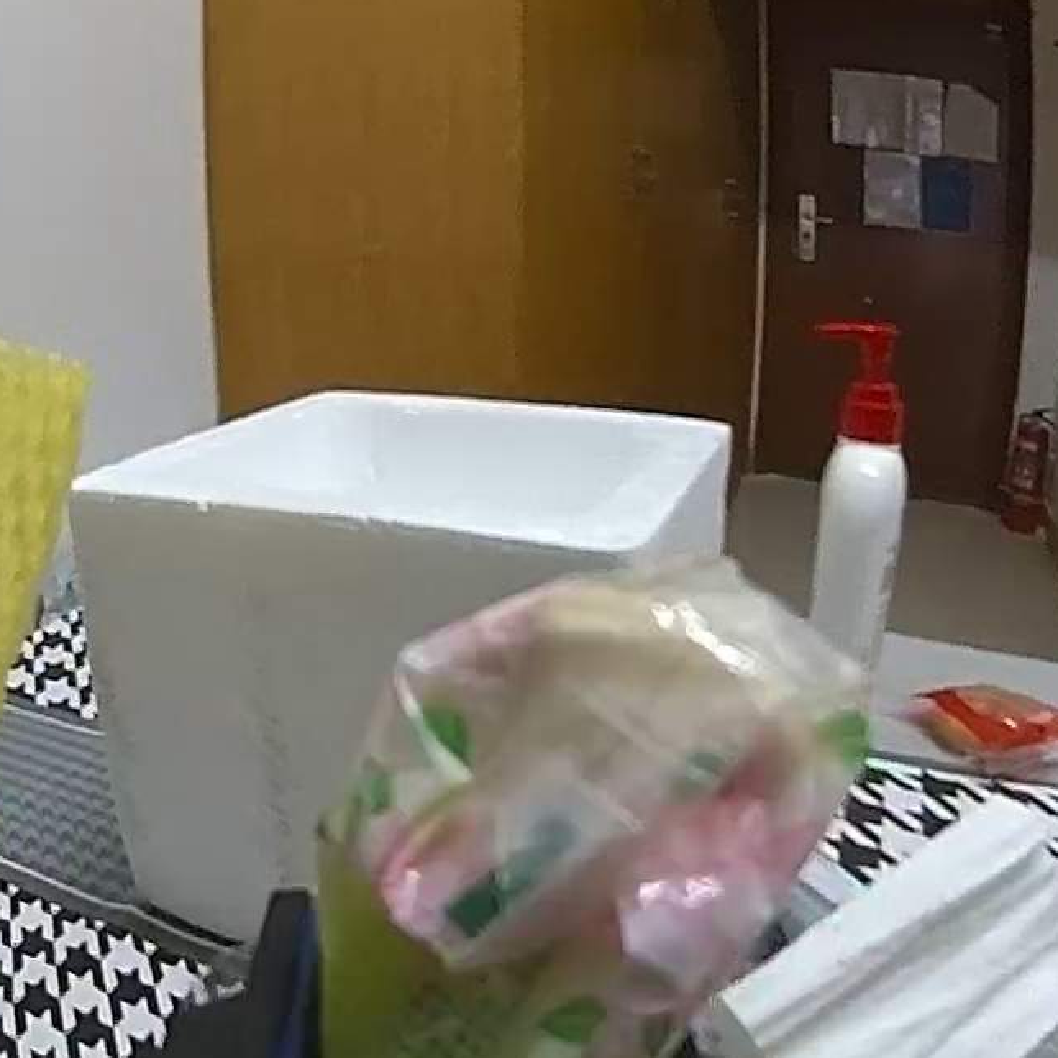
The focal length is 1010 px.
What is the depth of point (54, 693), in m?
0.528
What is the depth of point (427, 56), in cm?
134.4
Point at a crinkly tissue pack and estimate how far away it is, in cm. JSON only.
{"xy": [555, 860], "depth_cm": 6.9}
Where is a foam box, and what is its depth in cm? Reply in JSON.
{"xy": [407, 597], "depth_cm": 25.4}
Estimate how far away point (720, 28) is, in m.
2.484
